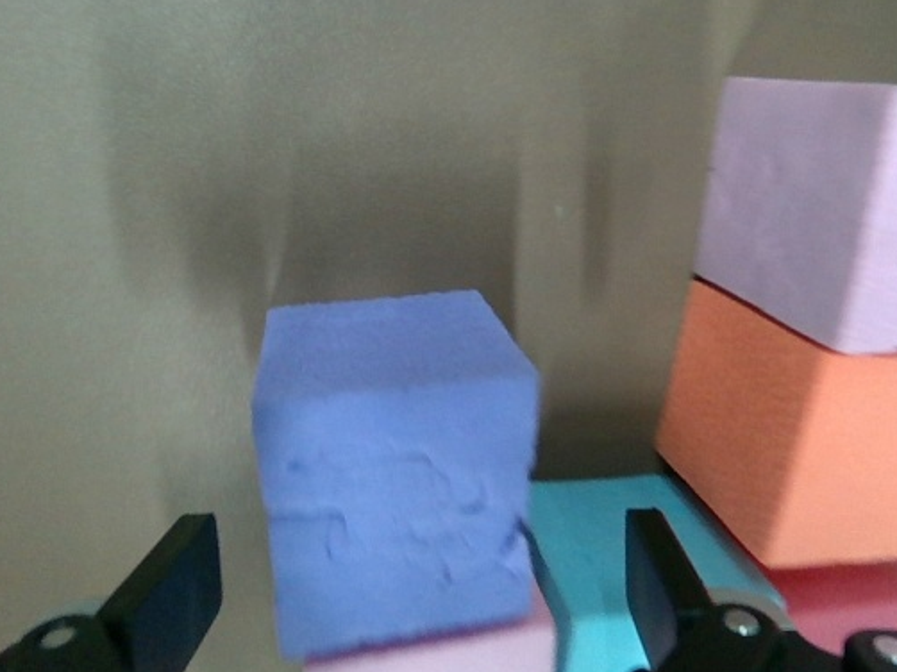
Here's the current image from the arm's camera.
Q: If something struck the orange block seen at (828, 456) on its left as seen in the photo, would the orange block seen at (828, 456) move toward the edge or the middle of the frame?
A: the edge
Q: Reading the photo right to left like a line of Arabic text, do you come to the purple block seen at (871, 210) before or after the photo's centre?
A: before
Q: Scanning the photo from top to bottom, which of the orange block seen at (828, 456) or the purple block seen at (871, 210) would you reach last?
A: the orange block
